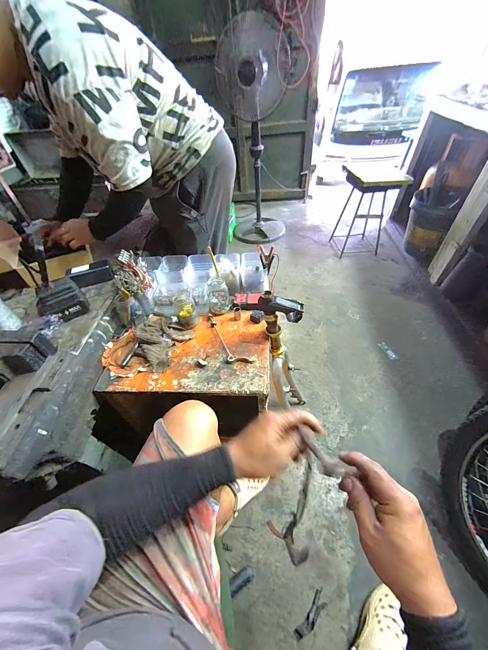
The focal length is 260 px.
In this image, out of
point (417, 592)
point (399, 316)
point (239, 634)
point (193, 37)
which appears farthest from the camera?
point (193, 37)

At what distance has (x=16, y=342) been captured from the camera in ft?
1.809

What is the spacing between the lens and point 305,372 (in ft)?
3.899

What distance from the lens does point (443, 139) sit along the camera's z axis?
1582 mm

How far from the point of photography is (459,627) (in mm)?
252

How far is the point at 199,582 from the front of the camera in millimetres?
394

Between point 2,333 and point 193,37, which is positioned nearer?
point 2,333

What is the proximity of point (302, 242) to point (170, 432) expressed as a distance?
182.1 centimetres

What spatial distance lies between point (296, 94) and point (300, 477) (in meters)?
2.517

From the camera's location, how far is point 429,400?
102.2cm

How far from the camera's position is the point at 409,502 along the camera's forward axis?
11.54 inches

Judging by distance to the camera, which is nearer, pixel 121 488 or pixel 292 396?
pixel 121 488

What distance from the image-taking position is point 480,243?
4.147 feet

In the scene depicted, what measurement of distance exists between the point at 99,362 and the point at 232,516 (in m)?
0.595

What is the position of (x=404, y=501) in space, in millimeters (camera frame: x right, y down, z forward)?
(182, 200, 293)

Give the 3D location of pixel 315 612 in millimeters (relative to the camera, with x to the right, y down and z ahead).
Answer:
(187, 752, 677)

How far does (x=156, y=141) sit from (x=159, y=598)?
0.961 m

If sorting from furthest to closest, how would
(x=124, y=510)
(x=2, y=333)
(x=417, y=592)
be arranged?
(x=2, y=333) → (x=124, y=510) → (x=417, y=592)

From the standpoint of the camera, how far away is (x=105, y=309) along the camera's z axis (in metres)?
0.757

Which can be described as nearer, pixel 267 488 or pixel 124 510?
pixel 124 510

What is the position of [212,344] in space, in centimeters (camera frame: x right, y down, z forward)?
(-8.9, 5.6, 72.2)

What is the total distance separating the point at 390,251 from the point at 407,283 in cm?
45.3

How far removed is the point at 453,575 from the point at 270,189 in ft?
8.231
